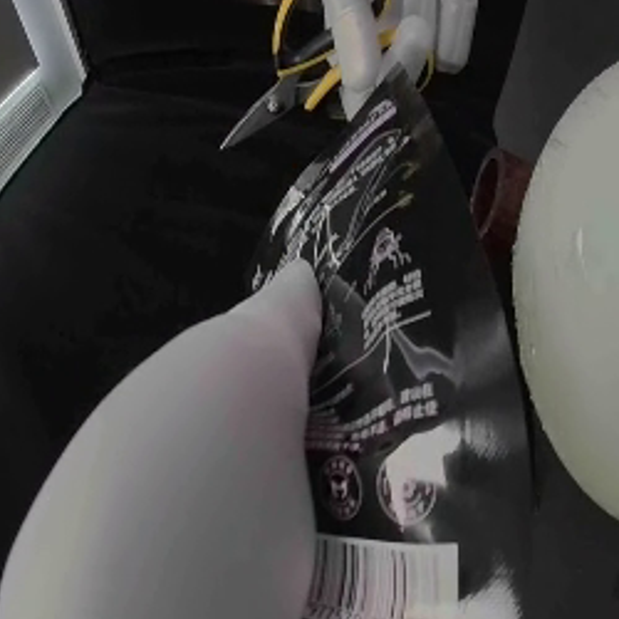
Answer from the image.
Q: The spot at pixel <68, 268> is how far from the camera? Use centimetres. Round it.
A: About 73 cm
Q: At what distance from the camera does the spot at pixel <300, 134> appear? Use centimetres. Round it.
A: About 95 cm
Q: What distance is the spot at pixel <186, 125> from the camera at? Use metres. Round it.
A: About 0.98 m
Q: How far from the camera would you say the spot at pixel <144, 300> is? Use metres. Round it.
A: About 0.70 m
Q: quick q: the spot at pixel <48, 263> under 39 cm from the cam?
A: No
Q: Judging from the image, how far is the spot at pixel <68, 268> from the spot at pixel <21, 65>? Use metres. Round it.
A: About 0.77 m
